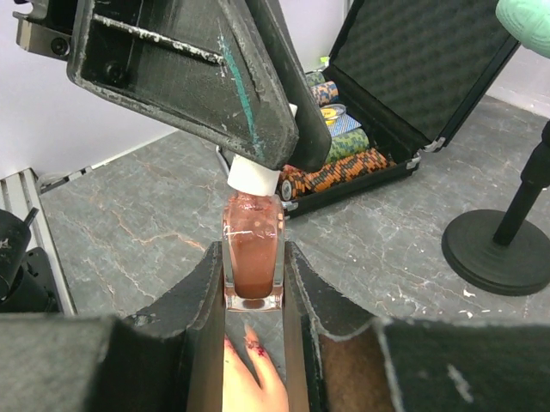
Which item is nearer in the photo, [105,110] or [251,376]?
[251,376]

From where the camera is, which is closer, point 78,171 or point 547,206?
point 547,206

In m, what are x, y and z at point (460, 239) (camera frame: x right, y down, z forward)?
(0.205, 0.037, 0.418)

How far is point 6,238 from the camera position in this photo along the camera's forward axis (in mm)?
333

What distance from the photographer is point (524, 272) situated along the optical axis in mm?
382

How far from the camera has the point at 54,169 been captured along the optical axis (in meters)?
0.649

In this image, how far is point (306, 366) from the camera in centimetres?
6.8

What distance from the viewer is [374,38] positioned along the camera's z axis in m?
0.598

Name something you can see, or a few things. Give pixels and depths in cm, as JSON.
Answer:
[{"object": "polish bottle", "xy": [253, 249], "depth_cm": 11.7}]

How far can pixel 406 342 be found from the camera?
0.034 meters

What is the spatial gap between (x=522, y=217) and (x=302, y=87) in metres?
0.343

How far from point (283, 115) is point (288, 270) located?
46mm

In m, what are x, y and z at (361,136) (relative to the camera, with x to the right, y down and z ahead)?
(0.119, -0.097, 0.521)

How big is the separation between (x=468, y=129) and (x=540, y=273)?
0.275m

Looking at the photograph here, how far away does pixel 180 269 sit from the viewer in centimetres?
44.3

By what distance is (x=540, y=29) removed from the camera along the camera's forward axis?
26.9 centimetres

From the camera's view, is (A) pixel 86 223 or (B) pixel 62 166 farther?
(B) pixel 62 166

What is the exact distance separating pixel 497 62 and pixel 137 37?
1.463 feet
